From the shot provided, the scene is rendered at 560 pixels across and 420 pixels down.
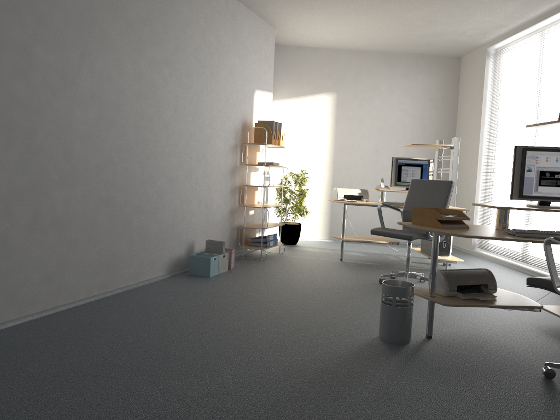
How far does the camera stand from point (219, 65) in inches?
208

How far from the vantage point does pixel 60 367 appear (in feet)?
8.17

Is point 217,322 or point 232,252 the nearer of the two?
point 217,322

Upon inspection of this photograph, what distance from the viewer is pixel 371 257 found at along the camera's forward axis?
6342mm

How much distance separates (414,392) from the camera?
2388 millimetres

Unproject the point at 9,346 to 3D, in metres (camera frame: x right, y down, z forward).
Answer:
(-1.52, 0.77, 2.73)

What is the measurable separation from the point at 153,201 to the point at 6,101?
63.9 inches

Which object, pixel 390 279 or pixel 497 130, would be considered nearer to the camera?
pixel 390 279

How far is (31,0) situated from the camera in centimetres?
308

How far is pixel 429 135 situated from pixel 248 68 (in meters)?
3.32

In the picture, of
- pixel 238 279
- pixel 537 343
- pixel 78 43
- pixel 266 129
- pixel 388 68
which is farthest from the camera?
pixel 388 68

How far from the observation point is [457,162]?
5.85m

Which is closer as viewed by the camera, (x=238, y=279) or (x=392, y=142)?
(x=238, y=279)

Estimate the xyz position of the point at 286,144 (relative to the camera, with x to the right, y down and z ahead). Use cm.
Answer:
(10, -102, 753)

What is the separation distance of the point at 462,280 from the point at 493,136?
436cm

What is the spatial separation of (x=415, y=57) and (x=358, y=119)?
1.32 metres

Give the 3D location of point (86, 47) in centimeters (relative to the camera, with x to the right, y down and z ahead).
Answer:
(-140, -118, 352)

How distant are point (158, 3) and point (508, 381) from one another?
3921 millimetres

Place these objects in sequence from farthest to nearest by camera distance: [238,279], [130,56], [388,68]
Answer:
1. [388,68]
2. [238,279]
3. [130,56]

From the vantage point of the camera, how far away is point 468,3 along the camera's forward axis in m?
5.32

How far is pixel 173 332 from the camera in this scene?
10.1 feet

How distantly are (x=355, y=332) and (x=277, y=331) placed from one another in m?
0.53

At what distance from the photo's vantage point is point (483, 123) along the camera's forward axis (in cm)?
694
